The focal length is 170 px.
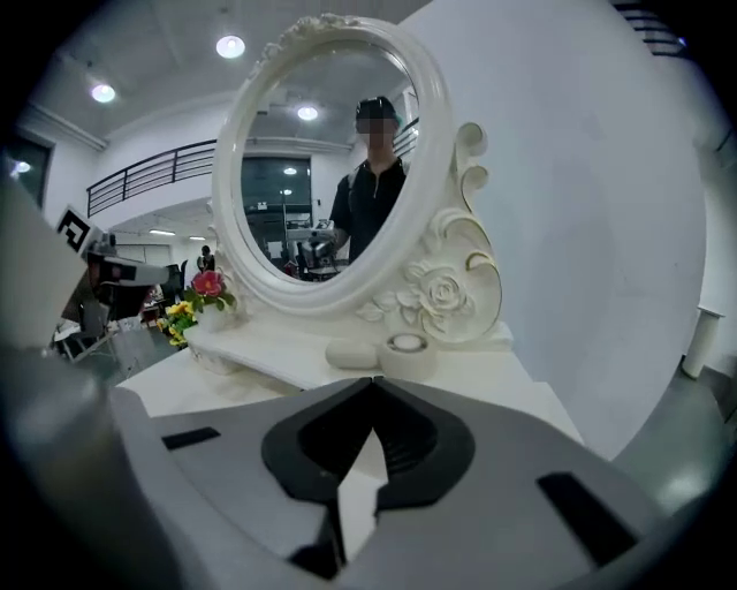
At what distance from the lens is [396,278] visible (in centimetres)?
24.5

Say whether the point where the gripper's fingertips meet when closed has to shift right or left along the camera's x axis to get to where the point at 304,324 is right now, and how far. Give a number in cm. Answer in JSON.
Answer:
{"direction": "left", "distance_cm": 12.1}

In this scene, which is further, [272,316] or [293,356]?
[272,316]

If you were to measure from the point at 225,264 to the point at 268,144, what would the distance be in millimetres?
4155

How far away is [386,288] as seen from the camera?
0.834ft

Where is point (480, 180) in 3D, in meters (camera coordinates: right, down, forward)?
(0.139, -0.144, 0.177)

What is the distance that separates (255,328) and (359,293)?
11.19 inches

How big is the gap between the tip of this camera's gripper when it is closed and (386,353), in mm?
98

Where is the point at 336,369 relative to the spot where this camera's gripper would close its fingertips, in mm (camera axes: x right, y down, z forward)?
(-40, 51, 118)

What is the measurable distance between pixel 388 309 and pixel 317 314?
0.127 meters

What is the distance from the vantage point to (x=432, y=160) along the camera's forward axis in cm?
18.6

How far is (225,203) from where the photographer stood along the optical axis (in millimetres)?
325

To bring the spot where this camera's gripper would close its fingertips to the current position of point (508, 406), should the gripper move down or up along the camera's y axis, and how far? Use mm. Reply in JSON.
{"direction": "down", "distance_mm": 67}

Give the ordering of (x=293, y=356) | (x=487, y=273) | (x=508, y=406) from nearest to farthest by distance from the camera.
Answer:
(x=508, y=406), (x=487, y=273), (x=293, y=356)

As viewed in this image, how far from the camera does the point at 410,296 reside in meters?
0.248

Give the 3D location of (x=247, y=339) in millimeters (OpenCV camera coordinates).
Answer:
(-263, 97, 317)

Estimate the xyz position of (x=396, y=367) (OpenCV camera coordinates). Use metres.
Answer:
(0.029, 0.086, 0.193)

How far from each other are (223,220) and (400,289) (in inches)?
17.06

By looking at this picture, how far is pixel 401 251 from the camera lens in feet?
0.750

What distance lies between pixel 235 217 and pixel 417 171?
16.65 inches

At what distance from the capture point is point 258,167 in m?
2.779

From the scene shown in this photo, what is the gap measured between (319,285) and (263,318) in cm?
20.3

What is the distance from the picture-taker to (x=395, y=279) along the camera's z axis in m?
0.246

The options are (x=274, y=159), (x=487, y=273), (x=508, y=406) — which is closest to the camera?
(x=508, y=406)

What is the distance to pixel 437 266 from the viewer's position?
0.731 feet

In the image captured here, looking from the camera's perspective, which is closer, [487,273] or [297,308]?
[487,273]
